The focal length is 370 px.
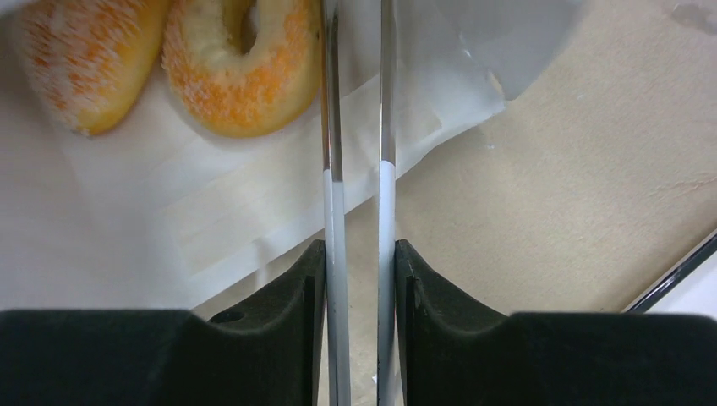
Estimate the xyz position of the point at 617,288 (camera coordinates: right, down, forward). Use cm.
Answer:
(14.7, 4.7, 21.0)

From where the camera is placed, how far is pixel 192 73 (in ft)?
0.588

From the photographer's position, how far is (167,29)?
18.2 cm

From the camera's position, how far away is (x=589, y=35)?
0.675ft

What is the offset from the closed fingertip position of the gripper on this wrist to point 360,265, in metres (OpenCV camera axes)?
(-0.001, 0.018, 0.067)

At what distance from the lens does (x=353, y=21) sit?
0.644 ft

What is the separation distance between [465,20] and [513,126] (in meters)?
0.064

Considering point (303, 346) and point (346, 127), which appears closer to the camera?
point (303, 346)

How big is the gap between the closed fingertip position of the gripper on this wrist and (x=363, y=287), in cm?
7.4

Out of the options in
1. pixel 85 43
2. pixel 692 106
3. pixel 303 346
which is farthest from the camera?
pixel 692 106

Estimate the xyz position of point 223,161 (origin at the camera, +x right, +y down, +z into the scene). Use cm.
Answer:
(-8.3, -2.7, 21.2)

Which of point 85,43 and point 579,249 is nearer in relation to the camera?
point 85,43

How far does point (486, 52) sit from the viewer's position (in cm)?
19.8

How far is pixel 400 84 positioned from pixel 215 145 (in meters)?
0.111

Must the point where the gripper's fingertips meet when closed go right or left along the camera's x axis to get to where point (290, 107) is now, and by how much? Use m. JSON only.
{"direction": "left", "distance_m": 0.037}

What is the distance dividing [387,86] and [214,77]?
0.286ft

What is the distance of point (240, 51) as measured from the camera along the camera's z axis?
0.187m

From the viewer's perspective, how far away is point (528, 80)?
207mm

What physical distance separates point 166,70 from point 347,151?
0.103 m

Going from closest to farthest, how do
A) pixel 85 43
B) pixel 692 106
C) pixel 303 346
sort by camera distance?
pixel 303 346, pixel 85 43, pixel 692 106

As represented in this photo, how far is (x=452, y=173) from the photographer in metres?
0.212

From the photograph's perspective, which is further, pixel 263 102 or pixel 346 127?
pixel 346 127

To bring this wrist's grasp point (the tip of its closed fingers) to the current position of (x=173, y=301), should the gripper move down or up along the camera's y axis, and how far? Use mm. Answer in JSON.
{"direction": "down", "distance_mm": 41}

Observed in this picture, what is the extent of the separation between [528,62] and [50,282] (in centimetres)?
31.1

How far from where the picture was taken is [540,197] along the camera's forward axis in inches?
8.28

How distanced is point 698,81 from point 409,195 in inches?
6.93

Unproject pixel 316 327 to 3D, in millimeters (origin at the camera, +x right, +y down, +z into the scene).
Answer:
(-14, 34, 105)
